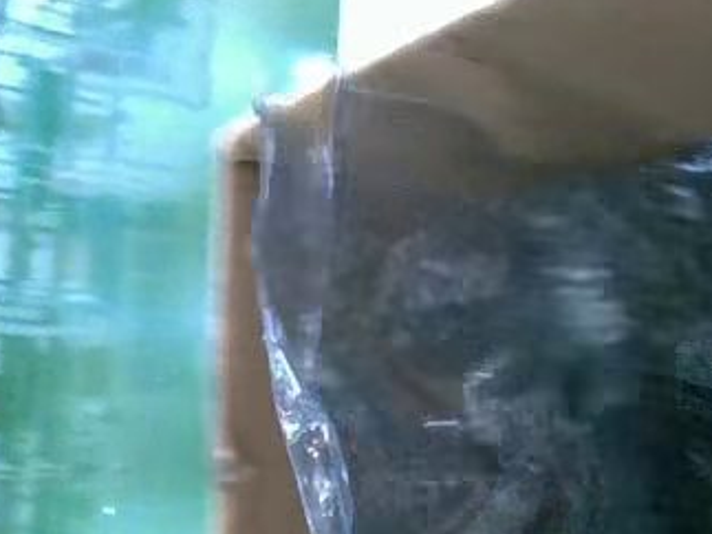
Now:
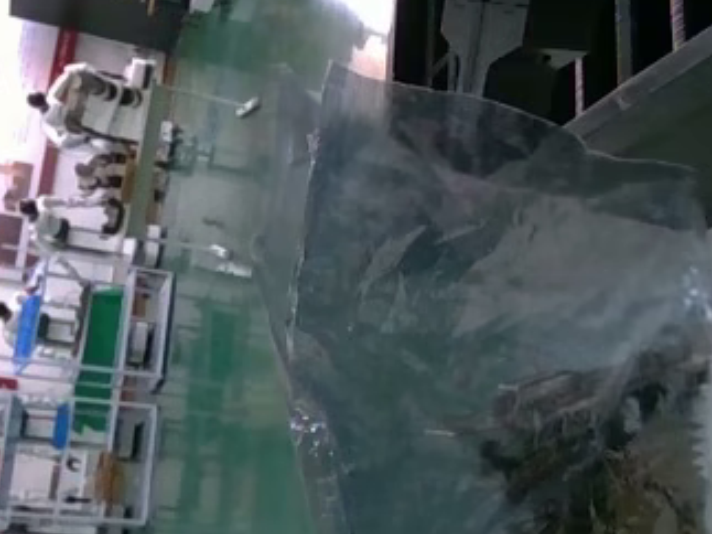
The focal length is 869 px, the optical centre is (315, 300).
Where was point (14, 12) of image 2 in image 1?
out of view
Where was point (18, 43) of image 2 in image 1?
out of view
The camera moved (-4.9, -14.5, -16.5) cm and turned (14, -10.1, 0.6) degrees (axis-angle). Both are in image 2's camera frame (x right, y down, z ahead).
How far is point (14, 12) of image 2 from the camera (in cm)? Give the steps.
Same point in image 1: out of view, so can't triangulate
Depth by eye ≈ 811.1 cm
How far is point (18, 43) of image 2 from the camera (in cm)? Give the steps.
Same point in image 1: out of view, so can't triangulate
Depth by eye ≈ 825.8 cm
